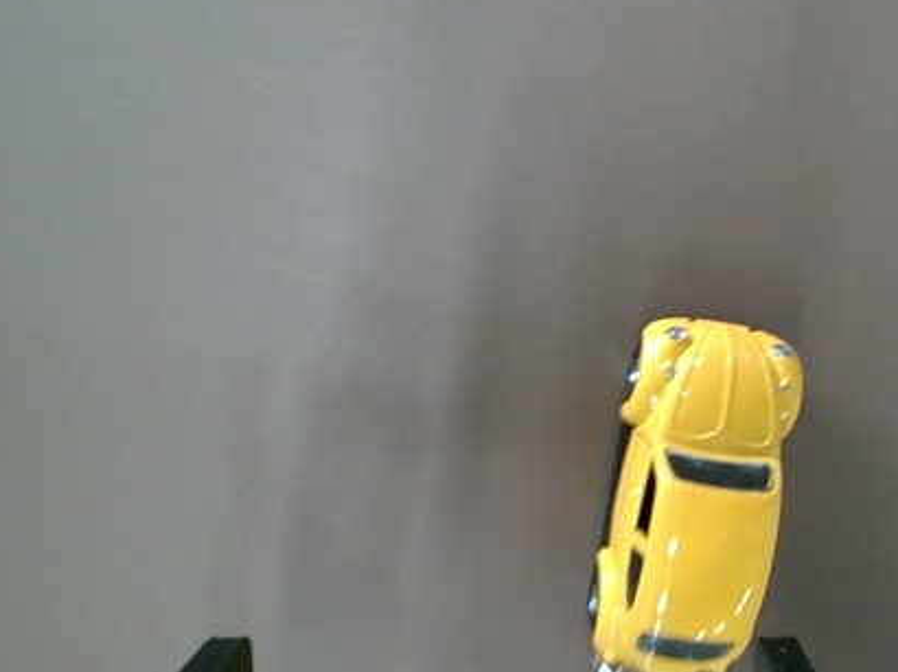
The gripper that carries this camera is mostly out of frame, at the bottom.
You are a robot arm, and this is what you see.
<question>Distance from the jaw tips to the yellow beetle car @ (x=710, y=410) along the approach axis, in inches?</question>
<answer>2.6 inches</answer>
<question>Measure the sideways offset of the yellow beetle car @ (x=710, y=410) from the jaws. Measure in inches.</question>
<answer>2.0 inches right</answer>
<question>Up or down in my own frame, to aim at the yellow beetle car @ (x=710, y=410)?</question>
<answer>up</answer>
